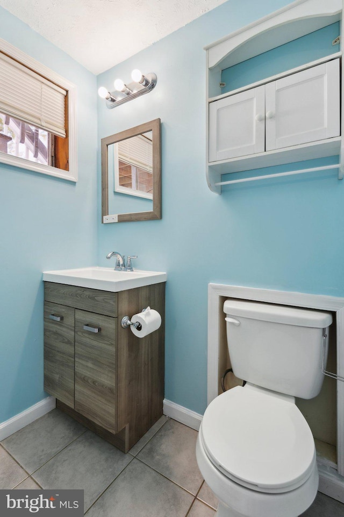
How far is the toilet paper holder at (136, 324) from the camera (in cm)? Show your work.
Endpoints: (121, 321), (149, 309)
True size ≈ 15.9 cm
Size in pixels = √((149 − 121)² + (321 − 309)²) = 30 px
Focal length ≈ 240 px
Depth = focal length × true size ÷ size in pixels = 240 × 15.9 ÷ 30 = 127.2 cm
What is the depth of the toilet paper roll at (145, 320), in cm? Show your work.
Endpoints: (131, 331), (160, 314)
True size ≈ 16.9 cm
Size in pixels = √((160 − 131)² + (331 − 314)²) = 34 px
Depth = focal length × true size ÷ size in pixels = 240 × 16.9 ÷ 34 = 119.3 cm
